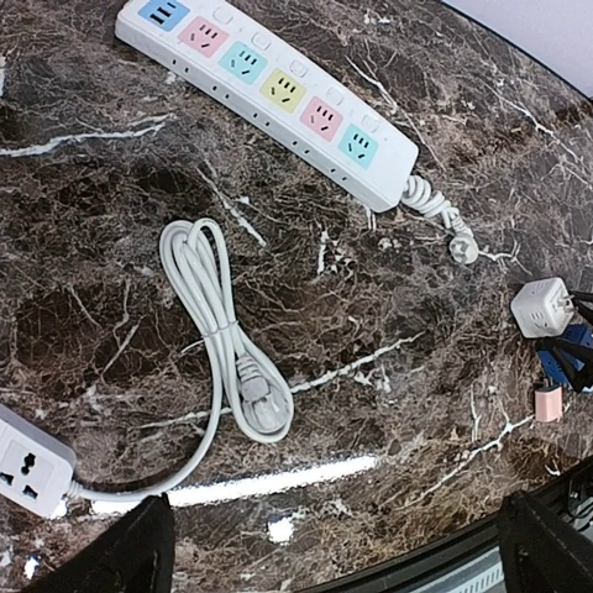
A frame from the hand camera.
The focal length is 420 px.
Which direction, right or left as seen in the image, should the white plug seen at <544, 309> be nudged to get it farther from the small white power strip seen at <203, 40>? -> Right.
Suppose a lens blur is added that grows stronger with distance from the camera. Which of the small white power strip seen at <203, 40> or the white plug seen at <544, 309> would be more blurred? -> The white plug.
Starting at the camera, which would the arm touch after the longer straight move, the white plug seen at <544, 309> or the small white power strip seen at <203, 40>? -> The white plug.
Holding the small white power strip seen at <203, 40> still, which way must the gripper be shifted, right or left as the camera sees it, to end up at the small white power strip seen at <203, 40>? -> Left.
